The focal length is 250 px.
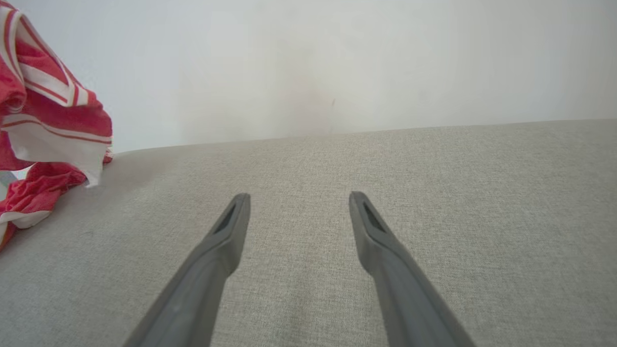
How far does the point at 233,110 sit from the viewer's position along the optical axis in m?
0.62

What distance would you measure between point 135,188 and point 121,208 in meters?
0.05

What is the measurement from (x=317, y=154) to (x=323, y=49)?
0.28m

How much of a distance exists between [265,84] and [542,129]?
1.606ft

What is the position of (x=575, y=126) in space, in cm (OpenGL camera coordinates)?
(31.3, 5.6, -28.2)

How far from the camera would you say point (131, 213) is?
0.944ft

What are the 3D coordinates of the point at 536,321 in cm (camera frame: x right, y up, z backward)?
(12.1, -7.8, -12.0)

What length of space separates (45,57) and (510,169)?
46.4 cm

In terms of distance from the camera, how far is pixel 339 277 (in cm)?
16.5

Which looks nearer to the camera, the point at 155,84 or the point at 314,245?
the point at 314,245

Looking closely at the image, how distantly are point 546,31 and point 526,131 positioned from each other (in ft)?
0.87

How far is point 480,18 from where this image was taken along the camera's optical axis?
0.43 metres

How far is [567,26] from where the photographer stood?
0.40 metres

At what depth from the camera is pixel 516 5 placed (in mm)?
406

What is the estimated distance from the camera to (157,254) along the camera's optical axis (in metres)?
0.22

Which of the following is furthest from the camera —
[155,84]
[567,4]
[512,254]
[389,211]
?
[155,84]

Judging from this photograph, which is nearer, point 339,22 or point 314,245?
point 314,245

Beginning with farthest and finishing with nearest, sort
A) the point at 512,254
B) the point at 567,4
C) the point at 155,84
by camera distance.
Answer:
the point at 155,84 → the point at 567,4 → the point at 512,254

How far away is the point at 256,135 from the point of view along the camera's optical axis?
64.2 centimetres

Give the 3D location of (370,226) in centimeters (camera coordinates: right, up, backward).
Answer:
(2.3, -2.0, -9.1)

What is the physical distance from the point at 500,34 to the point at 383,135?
30.2 centimetres

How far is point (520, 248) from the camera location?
0.16 m
